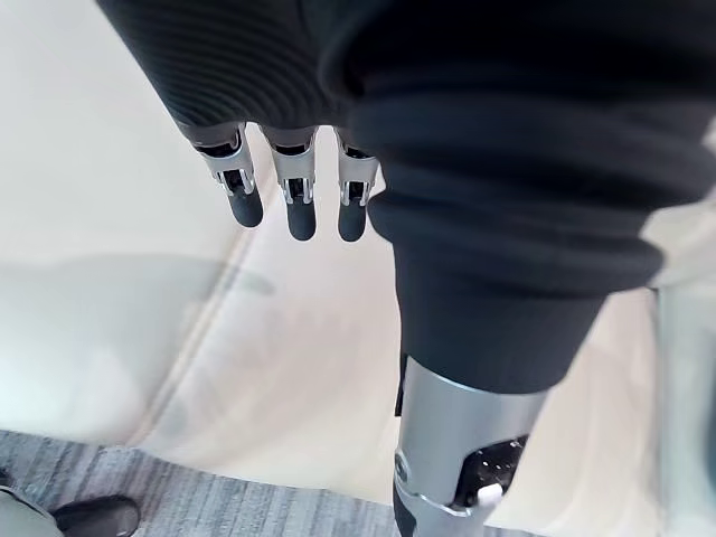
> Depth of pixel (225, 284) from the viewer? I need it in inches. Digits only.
8.6
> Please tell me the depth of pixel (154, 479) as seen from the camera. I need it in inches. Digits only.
21.6
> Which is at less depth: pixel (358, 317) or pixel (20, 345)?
pixel (20, 345)
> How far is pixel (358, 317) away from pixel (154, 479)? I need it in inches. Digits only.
20.6
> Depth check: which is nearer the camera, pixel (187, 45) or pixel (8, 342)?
pixel (187, 45)
